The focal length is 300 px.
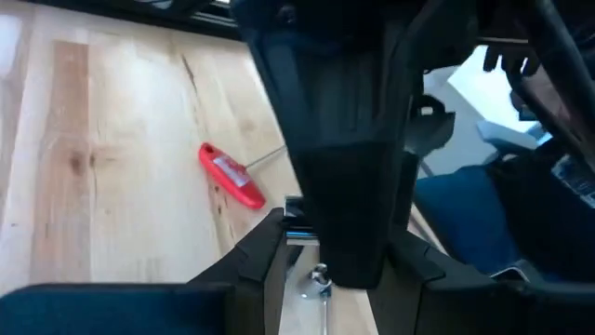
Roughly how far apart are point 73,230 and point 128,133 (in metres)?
0.096

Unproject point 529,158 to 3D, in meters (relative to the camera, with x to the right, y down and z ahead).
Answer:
(0.561, -0.028, 0.727)

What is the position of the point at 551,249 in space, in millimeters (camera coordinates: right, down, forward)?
(525, 166, 619)

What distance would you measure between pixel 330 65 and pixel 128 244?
0.630 ft

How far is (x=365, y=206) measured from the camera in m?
0.073

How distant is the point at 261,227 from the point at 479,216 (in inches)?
29.94

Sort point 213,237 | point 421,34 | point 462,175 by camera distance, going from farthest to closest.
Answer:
1. point 462,175
2. point 213,237
3. point 421,34

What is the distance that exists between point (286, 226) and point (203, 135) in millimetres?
225

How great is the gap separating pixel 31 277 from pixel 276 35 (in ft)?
0.652

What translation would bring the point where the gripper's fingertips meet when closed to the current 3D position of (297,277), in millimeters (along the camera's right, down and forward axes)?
(-11, 65, 127)

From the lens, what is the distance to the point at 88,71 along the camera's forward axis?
28.6cm

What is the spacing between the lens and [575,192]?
61.0cm

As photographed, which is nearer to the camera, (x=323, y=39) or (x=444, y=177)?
(x=323, y=39)

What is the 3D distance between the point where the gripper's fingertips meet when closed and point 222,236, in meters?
0.146

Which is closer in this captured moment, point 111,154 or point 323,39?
point 323,39

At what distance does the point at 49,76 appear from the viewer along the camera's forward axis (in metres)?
0.264

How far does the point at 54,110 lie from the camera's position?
0.244 metres

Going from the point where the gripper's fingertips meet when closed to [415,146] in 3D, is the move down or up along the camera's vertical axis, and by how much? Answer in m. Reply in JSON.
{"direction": "up", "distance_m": 0.029}

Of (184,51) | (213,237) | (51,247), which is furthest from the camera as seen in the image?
(184,51)

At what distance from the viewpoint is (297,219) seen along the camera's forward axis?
9.8 cm

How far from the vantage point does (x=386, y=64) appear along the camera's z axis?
71mm

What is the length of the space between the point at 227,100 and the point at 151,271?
20.6 cm

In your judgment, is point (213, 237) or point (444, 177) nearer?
point (213, 237)

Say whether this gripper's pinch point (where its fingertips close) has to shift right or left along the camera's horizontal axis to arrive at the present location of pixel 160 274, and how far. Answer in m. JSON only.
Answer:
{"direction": "left", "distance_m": 0.102}

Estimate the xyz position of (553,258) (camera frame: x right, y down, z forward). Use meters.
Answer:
(0.524, 0.182, 0.614)

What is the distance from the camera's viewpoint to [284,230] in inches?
3.43

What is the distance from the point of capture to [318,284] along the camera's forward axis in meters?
0.236
